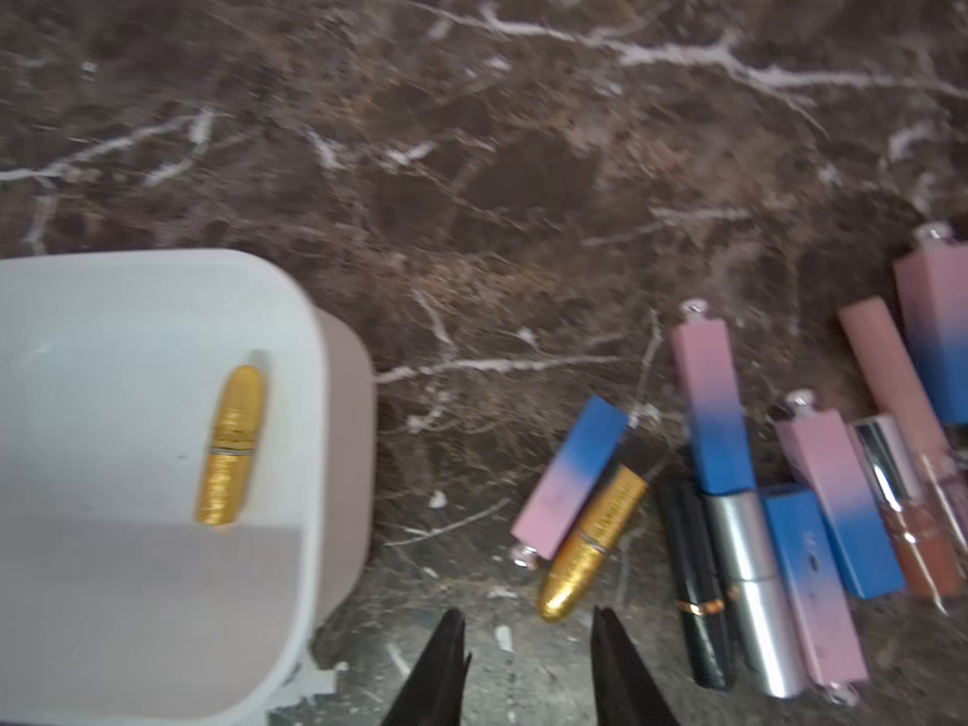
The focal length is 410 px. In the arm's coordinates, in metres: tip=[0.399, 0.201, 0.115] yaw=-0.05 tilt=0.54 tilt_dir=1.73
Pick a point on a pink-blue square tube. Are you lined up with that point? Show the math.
Pink-blue square tube: pixel (567, 479)
Where the gripper would land: (551, 499)
Offset right in the image ≈ 0.008 m
Offset up in the image ≈ 0.008 m
Image right, in the arm's axes = (cos(yaw), sin(yaw)) = (cos(-0.05), sin(-0.05)) = (0.999, -0.050)
Image up, in the arm's axes = (-sin(yaw), cos(yaw)) = (0.050, 0.999)
Move = offset right × image right + offset up × image up = 0.008 × (0.999, -0.050) + 0.008 × (0.050, 0.999) = (0.008, 0.008) m
Goal = tip + move = (0.399, 0.201) + (0.008, 0.008) = (0.407, 0.209) m
Length of the move = √(0.008² + 0.008²) = 0.011 m
Lined up (within 0.02 m)? 0.011 < 0.02, so yes
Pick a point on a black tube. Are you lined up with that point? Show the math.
Black tube: pixel (700, 591)
Where the gripper would land: (551, 499)
Offset right in the image ≈ 0.063 m
Offset up in the image ≈ -0.034 m
Image right, in the arm's axes = (cos(yaw), sin(yaw)) = (cos(-0.05), sin(-0.05)) = (0.999, -0.050)
Image up, in the arm's axes = (-sin(yaw), cos(yaw)) = (0.050, 0.999)
Move = offset right × image right + offset up × image up = 0.063 × (0.999, -0.050) + (-0.034) × (0.050, 0.999) = (0.061, -0.037) m
Goal = tip + move = (0.399, 0.201) + (0.061, -0.037) = (0.460, 0.164) m
Length of the move = √(0.061² + (-0.037)²) = 0.071 m
Lined up (within 0.02 m)? 0.071 ≥ 0.02, so no
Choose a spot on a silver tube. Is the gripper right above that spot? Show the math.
Silver tube: pixel (748, 579)
Where the gripper would land: (551, 499)
Offset right in the image ≈ 0.081 m
Offset up in the image ≈ -0.027 m
Image right, in the arm's axes = (cos(yaw), sin(yaw)) = (cos(-0.05), sin(-0.05)) = (0.999, -0.050)
Image up, in the arm's axes = (-sin(yaw), cos(yaw)) = (0.050, 0.999)
Move = offset right × image right + offset up × image up = 0.081 × (0.999, -0.050) + (-0.027) × (0.050, 0.999) = (0.080, -0.031) m
Goal = tip + move = (0.399, 0.201) + (0.080, -0.031) = (0.479, 0.170) m
Length of the move = √(0.080² + (-0.031)²) = 0.086 m
Lined up (within 0.02 m)? 0.086 ≥ 0.02, so no
